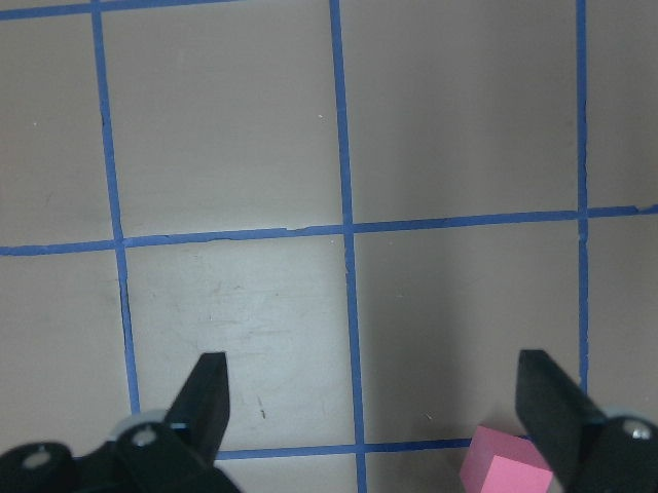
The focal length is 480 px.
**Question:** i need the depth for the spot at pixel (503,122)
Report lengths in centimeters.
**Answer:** 48.3

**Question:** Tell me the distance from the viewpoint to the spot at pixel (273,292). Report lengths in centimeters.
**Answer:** 50.2

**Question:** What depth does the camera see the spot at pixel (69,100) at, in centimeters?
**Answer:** 48.6

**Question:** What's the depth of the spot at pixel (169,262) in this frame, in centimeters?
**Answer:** 50.0

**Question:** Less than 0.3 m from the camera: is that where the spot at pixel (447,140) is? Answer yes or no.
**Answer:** no

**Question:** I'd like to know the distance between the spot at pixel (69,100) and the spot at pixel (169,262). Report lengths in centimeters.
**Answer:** 19.2

